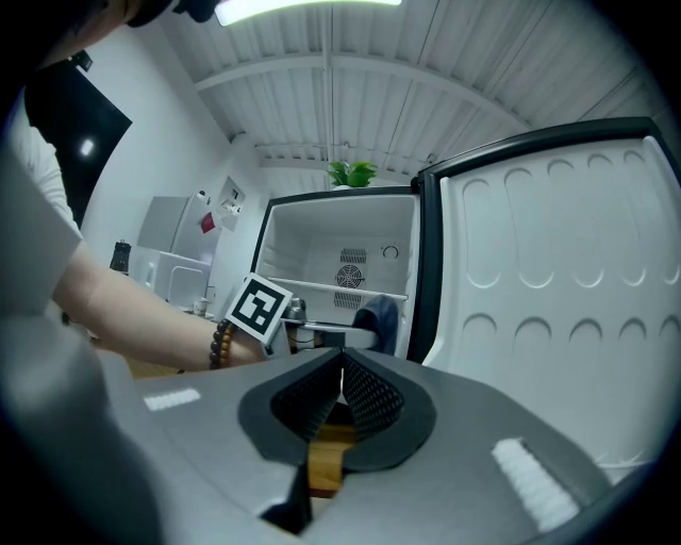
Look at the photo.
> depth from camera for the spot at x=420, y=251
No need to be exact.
It's about 0.23 metres away.
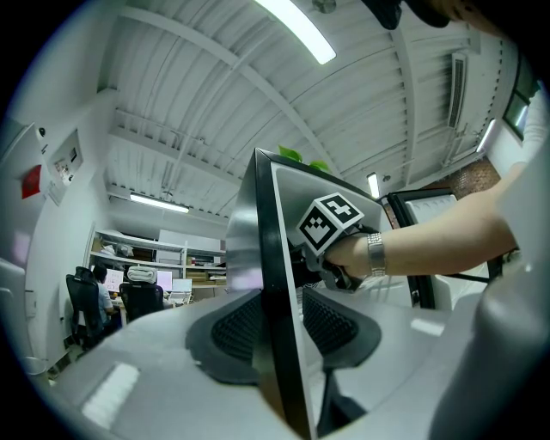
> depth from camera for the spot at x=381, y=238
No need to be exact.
It's about 0.15 metres away.
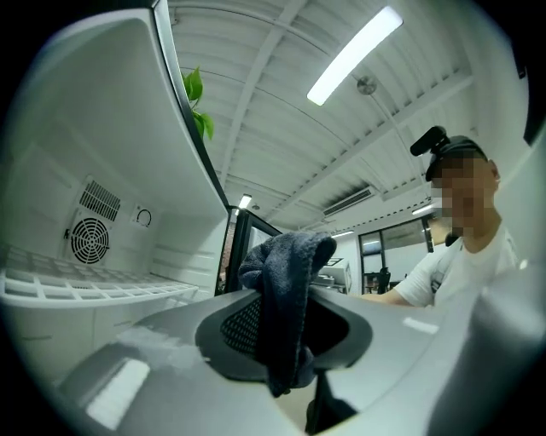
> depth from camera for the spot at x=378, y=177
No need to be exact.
It's about 2.24 metres away.
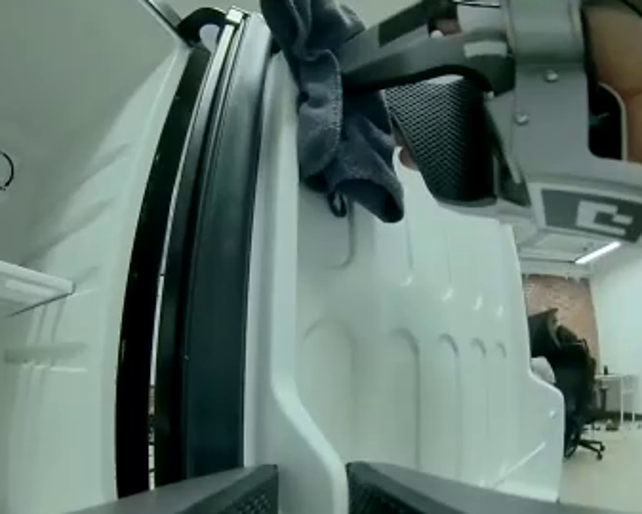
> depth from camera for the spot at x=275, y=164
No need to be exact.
It's about 0.15 metres away.
